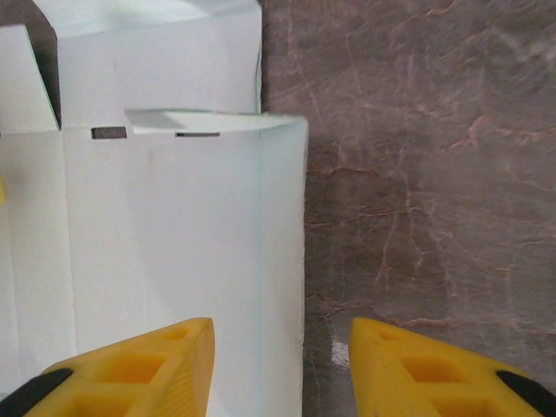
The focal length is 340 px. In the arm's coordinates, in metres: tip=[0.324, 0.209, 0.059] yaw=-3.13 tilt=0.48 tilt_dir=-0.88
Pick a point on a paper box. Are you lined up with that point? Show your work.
Paper box: at (161, 223)
Spot straight below the gripper: (315, 287)
Offset right in the picture ≈ -0.068 m
Offset up in the picture ≈ 0.023 m
Picture right, in the arm's axes = (cos(yaw), sin(yaw)) = (cos(-3.13), sin(-3.13)) = (-1.000, -0.012)
Picture up, in the arm's axes = (-sin(yaw), cos(yaw)) = (0.012, -1.000)
Move = offset right × picture right + offset up × picture up = -0.068 × (-1.000, -0.012) + 0.023 × (0.012, -1.000) = (0.068, -0.022) m
Goal = tip + move = (0.324, 0.209) + (0.068, -0.022) = (0.392, 0.187) m
Length of the move = √(0.068² + (-0.022)²) = 0.071 m
Lined up (within 0.02 m)? 0.071 ≥ 0.02, so no
